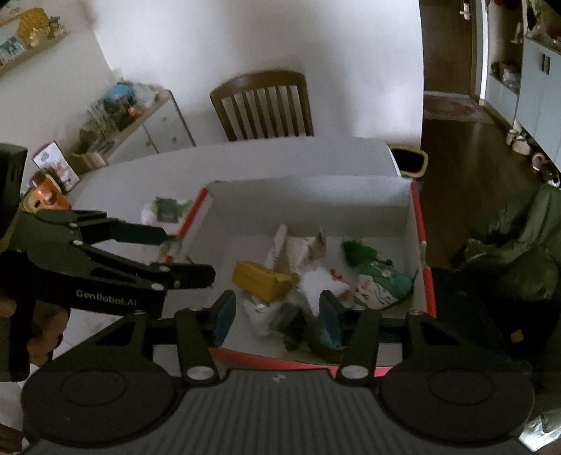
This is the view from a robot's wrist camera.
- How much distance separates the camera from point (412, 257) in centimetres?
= 27.5
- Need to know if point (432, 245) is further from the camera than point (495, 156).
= no
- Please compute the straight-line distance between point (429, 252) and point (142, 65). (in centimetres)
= 187.9
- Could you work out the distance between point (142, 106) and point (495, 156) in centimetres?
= 249.1
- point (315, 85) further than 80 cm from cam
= yes
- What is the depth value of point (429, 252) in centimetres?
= 116.3
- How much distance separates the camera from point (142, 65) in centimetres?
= 113.7
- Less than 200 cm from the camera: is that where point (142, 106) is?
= yes
